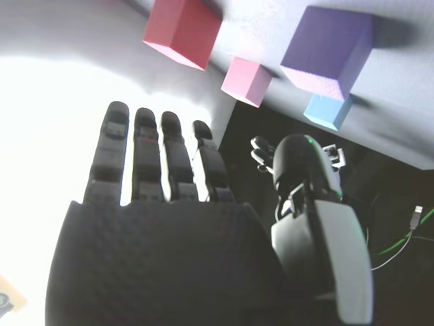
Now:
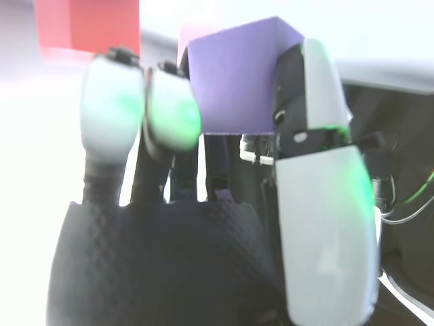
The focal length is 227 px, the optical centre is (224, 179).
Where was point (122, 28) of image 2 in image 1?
[201, 44]
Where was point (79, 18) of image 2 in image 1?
[180, 29]
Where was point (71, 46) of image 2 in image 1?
[170, 43]
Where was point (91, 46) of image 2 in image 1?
[180, 47]
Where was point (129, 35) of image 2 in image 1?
[203, 50]
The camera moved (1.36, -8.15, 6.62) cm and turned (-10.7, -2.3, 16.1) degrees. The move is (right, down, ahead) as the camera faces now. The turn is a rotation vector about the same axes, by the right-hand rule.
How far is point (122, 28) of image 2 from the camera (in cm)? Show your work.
Same point in image 1: (201, 44)
Lens distortion: small
With the camera's turn undone = (201, 44) rotated by (10.7, 2.3, -16.1) degrees = (160, -7)
Shift in x = 160 - 122 = 38 px
Pixels from centre = 160 - 224 = -64 px
Depth = (focal length * move right - pixels from centre * move ahead) / shift = (227 * 1.36 - (-64) * 6.62) / 38 = (308.72 - (-423.68)) / 38 = 732.4 / 38 = 19.3 cm
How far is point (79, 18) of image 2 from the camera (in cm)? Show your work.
Same point in image 1: (180, 29)
Lens distortion: too large to triangulate
Depth by eye: about 16.2 cm
